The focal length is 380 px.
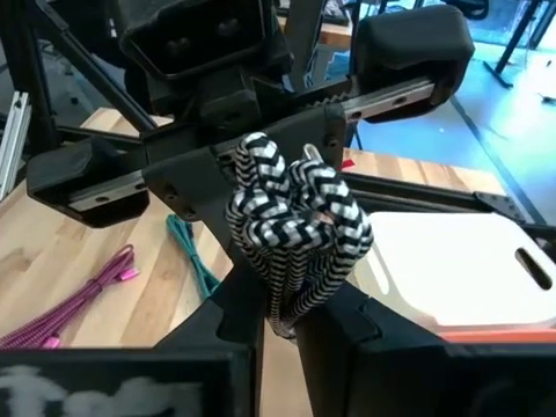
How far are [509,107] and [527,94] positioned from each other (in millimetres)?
570

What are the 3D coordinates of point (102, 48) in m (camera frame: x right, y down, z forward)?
(-0.710, -0.649, 1.460)

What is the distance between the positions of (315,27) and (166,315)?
0.369 m

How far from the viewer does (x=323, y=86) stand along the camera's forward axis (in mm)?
155

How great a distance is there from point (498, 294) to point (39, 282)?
19.33 inches

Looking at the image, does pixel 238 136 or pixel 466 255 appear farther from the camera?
pixel 466 255

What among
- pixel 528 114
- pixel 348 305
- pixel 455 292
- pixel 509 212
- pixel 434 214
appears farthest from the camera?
pixel 528 114

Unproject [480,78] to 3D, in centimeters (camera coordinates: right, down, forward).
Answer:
(217.6, -141.1, 421.8)

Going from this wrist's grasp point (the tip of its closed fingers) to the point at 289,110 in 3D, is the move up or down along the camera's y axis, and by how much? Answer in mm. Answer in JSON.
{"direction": "up", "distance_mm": 59}

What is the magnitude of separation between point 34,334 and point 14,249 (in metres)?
0.131

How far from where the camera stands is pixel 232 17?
12.5 centimetres

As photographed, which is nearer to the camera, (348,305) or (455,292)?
(348,305)

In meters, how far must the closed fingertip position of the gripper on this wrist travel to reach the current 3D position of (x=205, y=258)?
0.362

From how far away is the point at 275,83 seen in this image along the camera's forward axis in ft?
0.505

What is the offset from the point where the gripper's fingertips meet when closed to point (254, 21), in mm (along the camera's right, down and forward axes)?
(-10, -83, 20)

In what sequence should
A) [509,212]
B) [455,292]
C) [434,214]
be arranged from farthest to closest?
[509,212] → [434,214] → [455,292]

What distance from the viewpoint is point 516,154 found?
288.7cm

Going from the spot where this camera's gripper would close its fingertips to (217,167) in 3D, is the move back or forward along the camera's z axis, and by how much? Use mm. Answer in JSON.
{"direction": "forward", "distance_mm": 33}

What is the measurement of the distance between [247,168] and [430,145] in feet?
9.618

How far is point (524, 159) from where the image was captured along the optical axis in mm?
2838

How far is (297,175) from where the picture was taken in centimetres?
7.3

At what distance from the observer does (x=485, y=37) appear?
4.386 metres

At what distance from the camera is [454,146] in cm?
282.7

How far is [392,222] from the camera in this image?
0.449m

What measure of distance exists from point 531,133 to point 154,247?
3654mm

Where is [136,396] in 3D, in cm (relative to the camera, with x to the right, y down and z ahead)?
(-1.3, 1.7, 3.3)

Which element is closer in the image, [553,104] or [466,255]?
[466,255]
